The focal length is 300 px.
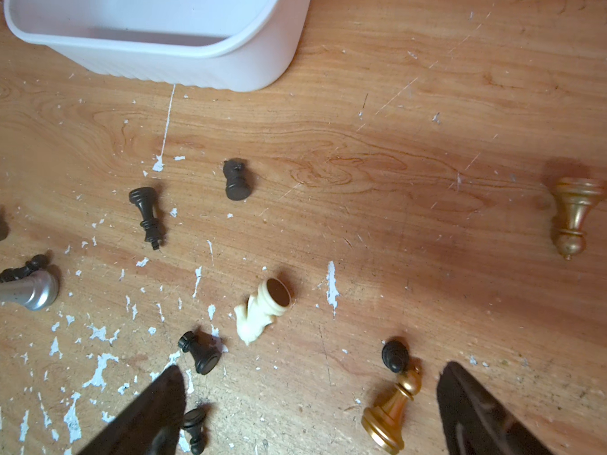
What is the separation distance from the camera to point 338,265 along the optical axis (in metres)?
0.21

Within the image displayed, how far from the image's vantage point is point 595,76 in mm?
177

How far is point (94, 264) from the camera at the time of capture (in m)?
0.26

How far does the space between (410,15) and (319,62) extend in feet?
0.25

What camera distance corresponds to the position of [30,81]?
0.32m

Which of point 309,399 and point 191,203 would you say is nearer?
point 309,399

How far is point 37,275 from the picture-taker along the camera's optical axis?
0.26 m

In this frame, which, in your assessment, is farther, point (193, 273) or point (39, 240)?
point (39, 240)

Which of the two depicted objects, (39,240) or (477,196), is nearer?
(477,196)

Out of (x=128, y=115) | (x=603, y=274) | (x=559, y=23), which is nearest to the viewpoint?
(x=603, y=274)

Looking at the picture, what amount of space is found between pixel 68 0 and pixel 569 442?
0.49 m

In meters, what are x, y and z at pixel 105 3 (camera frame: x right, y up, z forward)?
(-0.202, 0.214, 0.303)

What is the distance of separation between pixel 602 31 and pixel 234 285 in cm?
29.2

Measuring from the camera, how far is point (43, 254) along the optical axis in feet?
0.91

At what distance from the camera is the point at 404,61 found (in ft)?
0.70

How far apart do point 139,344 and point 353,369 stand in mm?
164

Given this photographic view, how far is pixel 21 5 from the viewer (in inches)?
9.76

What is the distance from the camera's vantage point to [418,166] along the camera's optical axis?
20.0 cm

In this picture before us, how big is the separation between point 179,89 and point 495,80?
25.2 cm

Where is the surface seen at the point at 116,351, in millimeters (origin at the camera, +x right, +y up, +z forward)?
(-144, -89, 246)

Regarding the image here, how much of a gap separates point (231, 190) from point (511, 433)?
19.3 centimetres

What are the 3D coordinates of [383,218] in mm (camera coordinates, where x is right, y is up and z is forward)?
(54, 6, 202)

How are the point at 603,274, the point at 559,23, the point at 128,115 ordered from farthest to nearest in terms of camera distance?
1. the point at 128,115
2. the point at 559,23
3. the point at 603,274
